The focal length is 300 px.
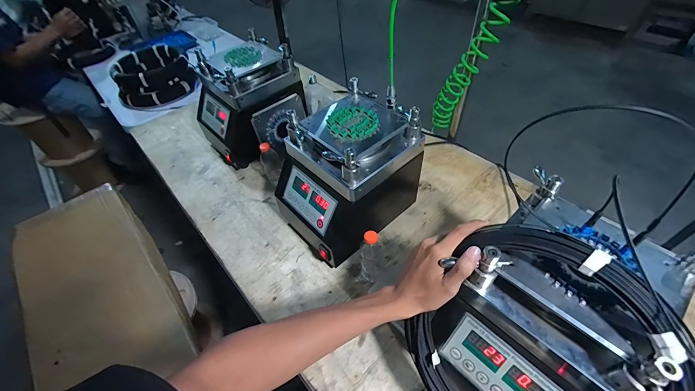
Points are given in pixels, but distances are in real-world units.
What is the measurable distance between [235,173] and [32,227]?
0.775 m

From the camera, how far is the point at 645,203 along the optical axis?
198.3 cm

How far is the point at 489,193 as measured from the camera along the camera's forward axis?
824mm

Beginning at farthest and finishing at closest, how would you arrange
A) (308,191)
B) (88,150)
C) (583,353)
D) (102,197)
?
(88,150)
(102,197)
(308,191)
(583,353)

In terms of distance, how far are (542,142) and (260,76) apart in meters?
2.220

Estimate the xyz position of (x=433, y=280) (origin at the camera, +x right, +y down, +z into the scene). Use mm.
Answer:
(113, 112, 402)

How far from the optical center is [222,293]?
1.614 metres

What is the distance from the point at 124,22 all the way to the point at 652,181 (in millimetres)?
3627

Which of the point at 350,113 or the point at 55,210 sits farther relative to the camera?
the point at 55,210

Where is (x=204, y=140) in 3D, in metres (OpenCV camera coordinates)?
(-0.496, -0.190, 1.056)

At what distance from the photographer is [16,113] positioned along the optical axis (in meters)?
1.680

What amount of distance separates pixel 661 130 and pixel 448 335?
7.712 ft

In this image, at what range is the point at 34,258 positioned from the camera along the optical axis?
1051 millimetres

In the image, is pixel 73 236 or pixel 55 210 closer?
pixel 73 236

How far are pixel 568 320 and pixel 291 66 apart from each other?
0.842m

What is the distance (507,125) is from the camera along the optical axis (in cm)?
216.9

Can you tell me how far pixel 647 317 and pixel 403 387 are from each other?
382 millimetres

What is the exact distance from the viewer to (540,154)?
91.13 inches

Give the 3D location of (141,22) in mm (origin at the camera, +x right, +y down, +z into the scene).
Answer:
(-1456, -1219, 2155)

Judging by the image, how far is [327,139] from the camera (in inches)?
23.32

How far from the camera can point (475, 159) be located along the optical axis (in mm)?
920

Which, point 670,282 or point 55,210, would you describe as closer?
point 670,282

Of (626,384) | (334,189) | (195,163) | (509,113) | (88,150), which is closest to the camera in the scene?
(626,384)
